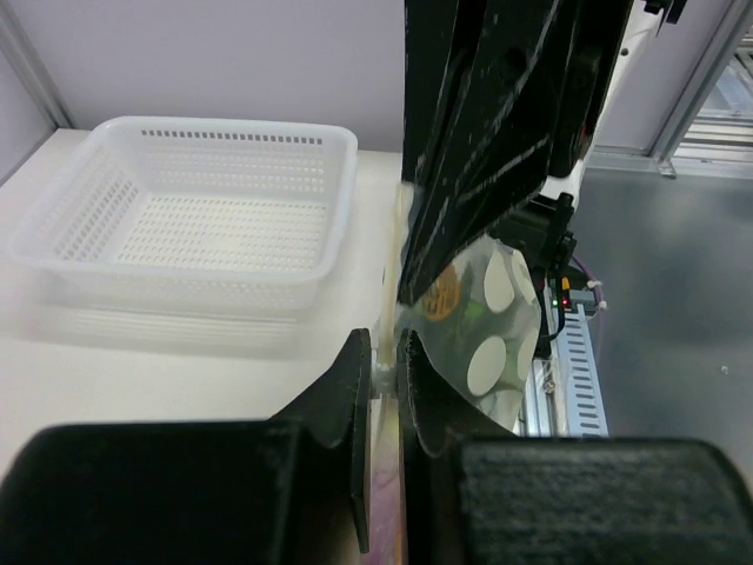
<question>Could a parallel gripper set to 0.8 m close around the perforated basket? (Y/N)</question>
<answer>Y</answer>
